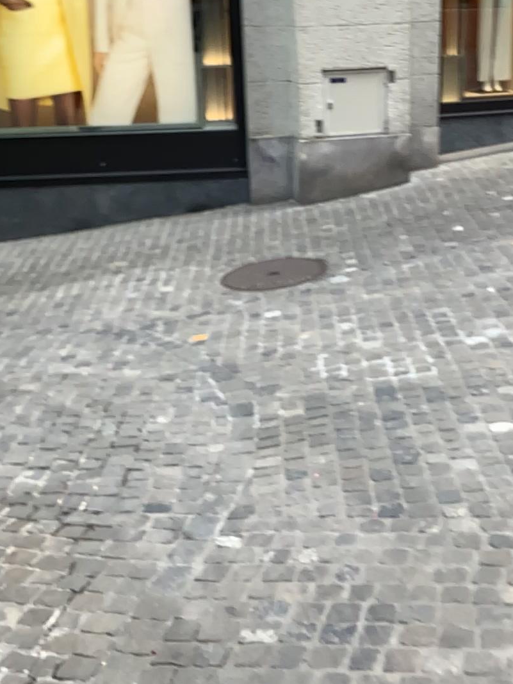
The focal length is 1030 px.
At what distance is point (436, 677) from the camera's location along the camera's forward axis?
251 cm

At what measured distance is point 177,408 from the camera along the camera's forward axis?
15.2 feet

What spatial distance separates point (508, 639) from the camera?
2624 millimetres

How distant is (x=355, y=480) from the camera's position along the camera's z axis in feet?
12.2

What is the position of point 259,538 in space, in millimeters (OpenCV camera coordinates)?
(10, 636, 3360)

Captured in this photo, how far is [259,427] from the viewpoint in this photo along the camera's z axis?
4.31 meters

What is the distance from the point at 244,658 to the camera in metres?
2.70

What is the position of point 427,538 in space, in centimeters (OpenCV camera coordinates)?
(53, 61, 321)

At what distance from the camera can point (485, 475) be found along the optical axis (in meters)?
3.58

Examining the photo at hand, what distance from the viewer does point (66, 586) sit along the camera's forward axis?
312cm

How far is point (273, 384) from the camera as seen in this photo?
4781 mm
